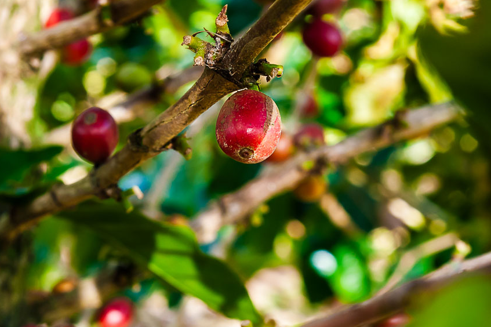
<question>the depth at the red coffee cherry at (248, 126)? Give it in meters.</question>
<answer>around 0.132 m</answer>
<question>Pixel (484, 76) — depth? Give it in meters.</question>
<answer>around 0.129 m</answer>
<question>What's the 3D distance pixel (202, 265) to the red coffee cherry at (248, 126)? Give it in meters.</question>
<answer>around 0.070 m</answer>
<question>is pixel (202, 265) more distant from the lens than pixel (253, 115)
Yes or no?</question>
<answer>yes</answer>
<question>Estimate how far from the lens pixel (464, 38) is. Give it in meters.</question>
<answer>around 0.125 m</answer>
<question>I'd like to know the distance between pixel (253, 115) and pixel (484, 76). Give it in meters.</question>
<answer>around 0.044 m</answer>
